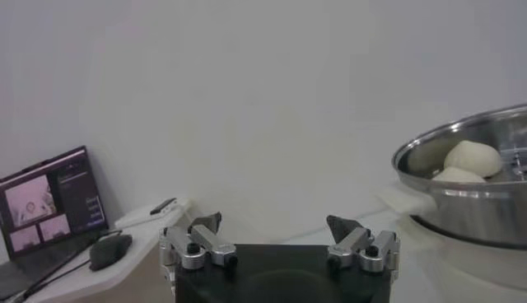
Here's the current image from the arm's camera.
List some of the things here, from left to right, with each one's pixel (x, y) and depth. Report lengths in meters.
1. black laptop: [51, 210], 0.792 m
2. black computer mouse: [106, 252], 0.508 m
3. white steamed bun: [450, 174], 0.375 m
4. white steamed bun: [482, 160], 0.418 m
5. stainless steel steamer pot: [494, 213], 0.275 m

